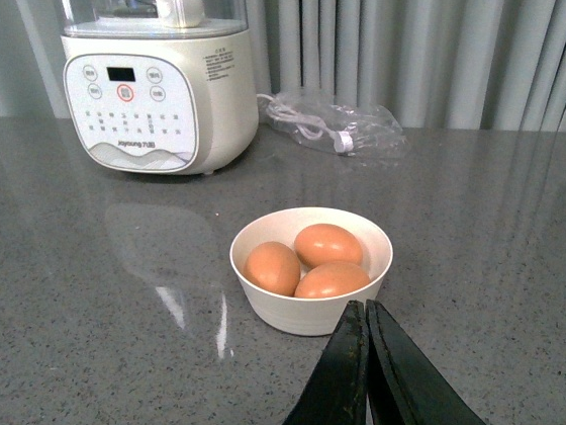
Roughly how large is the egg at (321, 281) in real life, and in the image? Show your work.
Real span ≈ 4.9 cm
Opposite edges: (296, 288), (364, 271)
Apparent span = sqrt((364 - 296)^2 + (288 - 271)^2) = 70 px
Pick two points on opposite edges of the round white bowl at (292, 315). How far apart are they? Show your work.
Real span ≈ 11.6 cm
Opposite edges: (248, 299), (382, 231)
Apparent span = sqrt((382 - 248)^2 + (299 - 231)^2) = 150 px
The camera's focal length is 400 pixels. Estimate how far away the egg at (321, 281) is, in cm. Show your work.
Distance from the camera = focal length * real span / apparent span = 400 * 4.9 / 70 = 28.0 cm
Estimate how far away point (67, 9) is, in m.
0.423
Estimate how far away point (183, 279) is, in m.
0.338
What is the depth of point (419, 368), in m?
0.074
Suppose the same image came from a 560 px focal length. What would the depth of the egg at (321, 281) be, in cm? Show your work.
Distance from the camera = focal length * real span / apparent span = 560 * 4.9 / 70 = 39.2 cm
